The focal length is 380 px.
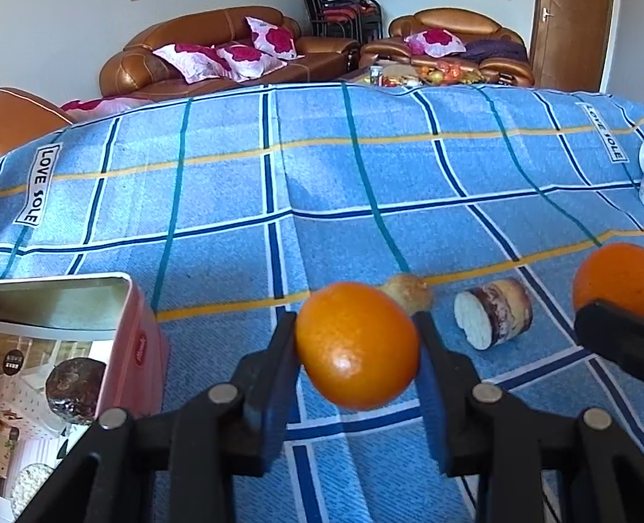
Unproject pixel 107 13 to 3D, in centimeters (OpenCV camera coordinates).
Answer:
(-144.7, -154.0, 173.6)

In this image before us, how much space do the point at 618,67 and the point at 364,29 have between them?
109.21 inches

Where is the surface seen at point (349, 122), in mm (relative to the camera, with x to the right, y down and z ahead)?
(24, -127, 325)

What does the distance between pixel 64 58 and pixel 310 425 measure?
248.8 cm

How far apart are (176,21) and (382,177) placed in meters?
2.633

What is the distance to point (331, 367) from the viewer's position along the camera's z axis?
9.6 centimetres

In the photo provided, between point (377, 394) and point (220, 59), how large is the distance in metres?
2.441

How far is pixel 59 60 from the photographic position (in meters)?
1.596

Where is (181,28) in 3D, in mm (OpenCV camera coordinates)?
(-1023, -1576, 2101)

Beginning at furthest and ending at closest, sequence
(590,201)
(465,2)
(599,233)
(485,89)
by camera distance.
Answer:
(465,2)
(485,89)
(590,201)
(599,233)

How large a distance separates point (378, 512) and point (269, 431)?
0.079 metres

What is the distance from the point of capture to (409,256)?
23.6 centimetres

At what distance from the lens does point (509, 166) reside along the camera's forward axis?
0.315 m

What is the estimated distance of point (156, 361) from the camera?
16.6cm

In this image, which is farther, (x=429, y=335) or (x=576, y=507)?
(x=429, y=335)

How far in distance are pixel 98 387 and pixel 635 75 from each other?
4.189 metres

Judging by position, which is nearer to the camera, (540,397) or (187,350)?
(540,397)

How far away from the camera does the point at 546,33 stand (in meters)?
2.866

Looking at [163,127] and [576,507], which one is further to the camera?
[163,127]

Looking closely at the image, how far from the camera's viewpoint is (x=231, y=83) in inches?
75.41

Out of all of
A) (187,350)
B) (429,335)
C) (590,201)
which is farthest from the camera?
(590,201)

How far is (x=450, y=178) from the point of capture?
0.996ft

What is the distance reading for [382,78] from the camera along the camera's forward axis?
1.720 metres
